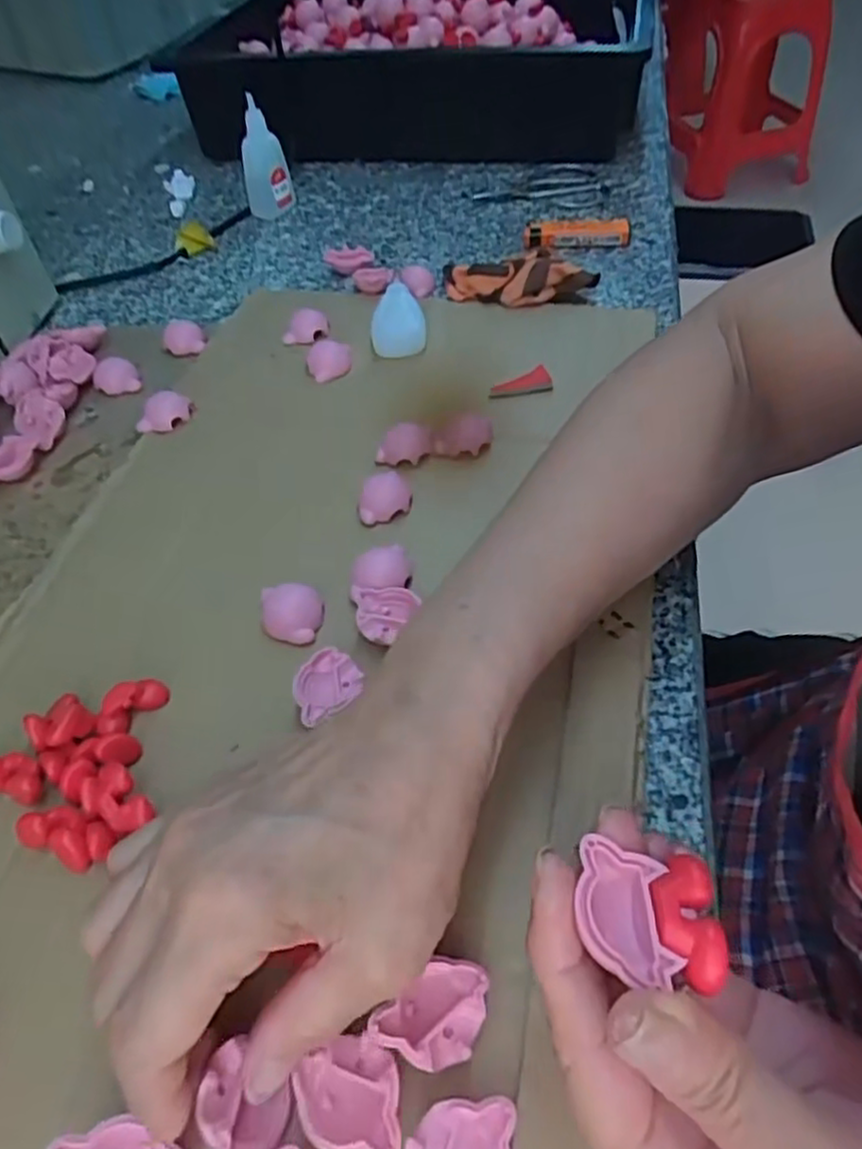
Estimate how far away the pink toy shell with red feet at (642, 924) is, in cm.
17.9
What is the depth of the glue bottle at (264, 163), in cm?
58.4
